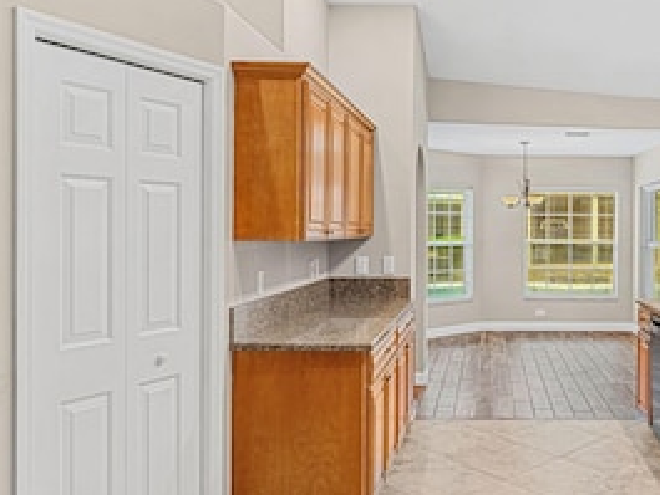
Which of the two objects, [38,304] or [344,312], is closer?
[38,304]

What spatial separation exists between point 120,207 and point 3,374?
26.4 inches

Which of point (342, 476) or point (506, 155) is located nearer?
point (342, 476)

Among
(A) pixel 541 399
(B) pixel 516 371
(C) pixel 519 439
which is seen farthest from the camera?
(B) pixel 516 371

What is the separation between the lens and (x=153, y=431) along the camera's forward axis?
2797mm

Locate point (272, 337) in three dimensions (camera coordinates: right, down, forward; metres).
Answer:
(-0.22, 0.43, 3.24)

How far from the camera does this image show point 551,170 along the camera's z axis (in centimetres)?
879

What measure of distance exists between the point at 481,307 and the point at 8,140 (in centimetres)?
761

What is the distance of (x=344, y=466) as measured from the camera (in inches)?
119

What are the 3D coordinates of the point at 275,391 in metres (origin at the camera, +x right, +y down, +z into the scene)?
(-0.20, 0.66, 3.09)

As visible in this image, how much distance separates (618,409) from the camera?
15.6 ft

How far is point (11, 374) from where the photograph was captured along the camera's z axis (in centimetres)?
237

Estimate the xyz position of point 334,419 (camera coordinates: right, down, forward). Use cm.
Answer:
(6, 79, 304)

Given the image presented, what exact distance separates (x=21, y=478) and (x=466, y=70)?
16.9ft

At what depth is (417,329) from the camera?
5.64m

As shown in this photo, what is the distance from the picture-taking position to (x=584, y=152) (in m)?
8.25

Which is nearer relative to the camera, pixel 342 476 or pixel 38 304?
pixel 38 304

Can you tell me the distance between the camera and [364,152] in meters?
4.71

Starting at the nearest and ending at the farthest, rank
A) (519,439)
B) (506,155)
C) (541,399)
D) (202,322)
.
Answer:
(202,322) → (519,439) → (541,399) → (506,155)

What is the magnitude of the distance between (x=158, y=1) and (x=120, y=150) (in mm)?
614

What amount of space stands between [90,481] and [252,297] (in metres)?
1.13

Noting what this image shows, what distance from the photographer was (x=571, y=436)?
4.22 m

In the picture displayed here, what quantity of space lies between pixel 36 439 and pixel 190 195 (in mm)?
1032
